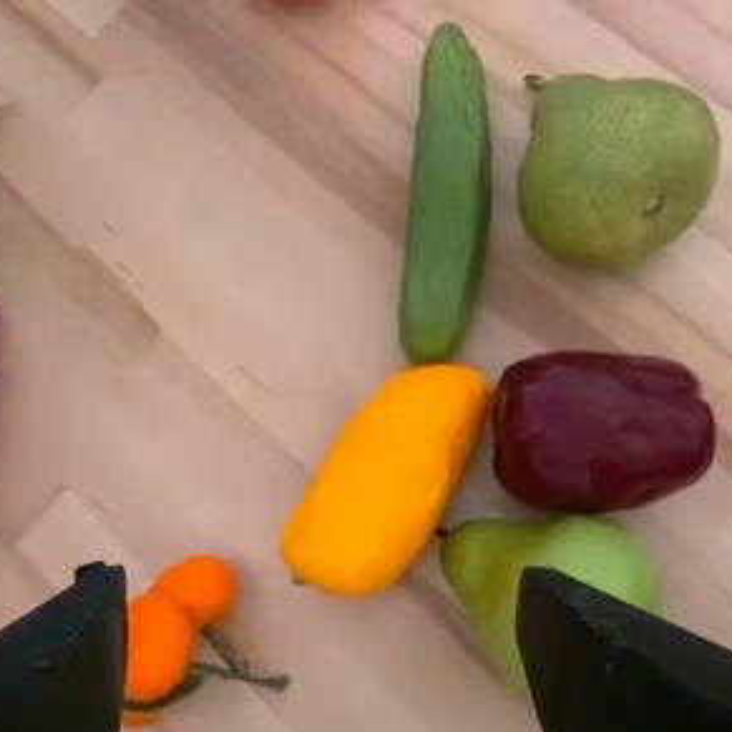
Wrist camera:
Q: Starting at the green pear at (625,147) in the picture, which direction, left or right, leads horizontally to the cucumber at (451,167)?
A: Left
Q: If arms enter from the left and right edges of the photo and the nearer arm always does the grasp, should the left arm take the green pear?
A: No
Q: Using the usual image convention with the origin at the top-left corner, which has a greater row index: the dark red apple or the green pear?
A: The dark red apple
Q: Suppose the picture is spun 180°: on which side of the dark red apple does the yellow squash land, right or left?
A: Right
Q: If a scanner moves across this frame right to left, which of the cucumber or the dark red apple gets scanned earlier?
A: The dark red apple
Q: If the image is revealed gradually from the bottom up, which of the dark red apple or the green pear appears last?
A: The green pear
